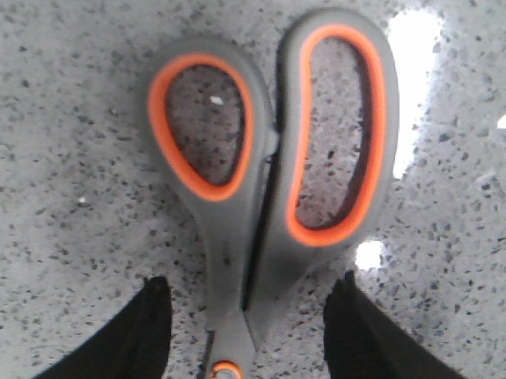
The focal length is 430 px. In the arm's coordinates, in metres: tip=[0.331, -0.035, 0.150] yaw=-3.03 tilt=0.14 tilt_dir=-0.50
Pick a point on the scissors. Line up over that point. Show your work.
Scissors: at (260, 250)
Where the gripper would land: (256, 272)
Offset right in the image ≈ 0.002 m
Offset up in the image ≈ 0.007 m
Image right, in the arm's axes = (cos(yaw), sin(yaw)) = (cos(-3.03), sin(-3.03)) = (-0.994, -0.111)
Image up, in the arm's axes = (-sin(yaw), cos(yaw)) = (0.111, -0.994)
Move = offset right × image right + offset up × image up = 0.002 × (-0.994, -0.111) + 0.007 × (0.111, -0.994) = (-0.001, -0.007) m
New position = tip + move = (0.331, -0.035) + (-0.001, -0.007) = (0.330, -0.042) m
Distance to move = √((-0.001)² + (-0.007)²) = 0.007 m
Lined up to begin with (within 0.02 m)? 0.007 < 0.02, so yes
